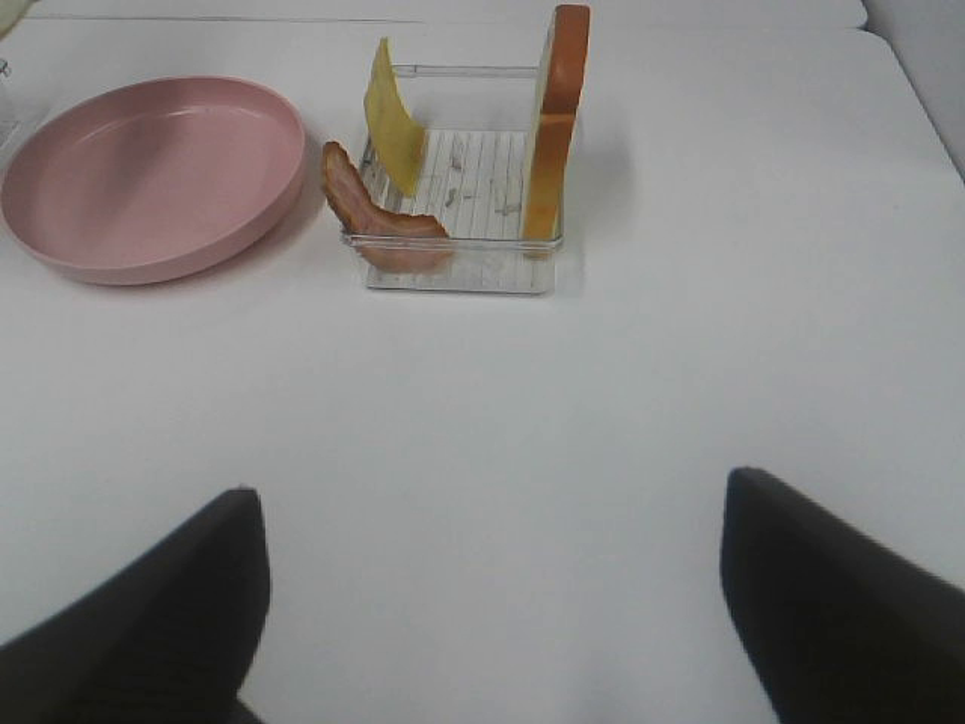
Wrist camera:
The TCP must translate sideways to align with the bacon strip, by 72 mm to the left.
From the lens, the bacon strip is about 442 mm away.
